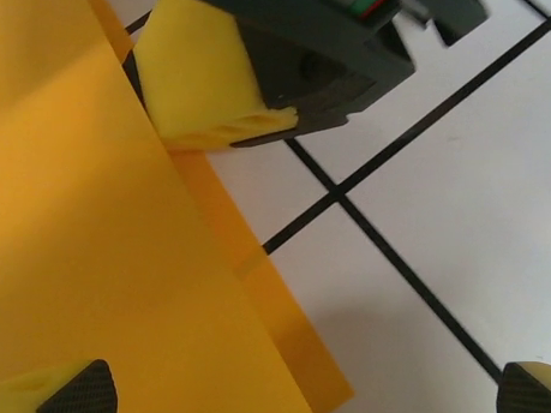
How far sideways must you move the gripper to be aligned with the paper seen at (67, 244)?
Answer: Left by 0.071 m
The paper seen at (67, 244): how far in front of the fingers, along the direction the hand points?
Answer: About 0.054 m
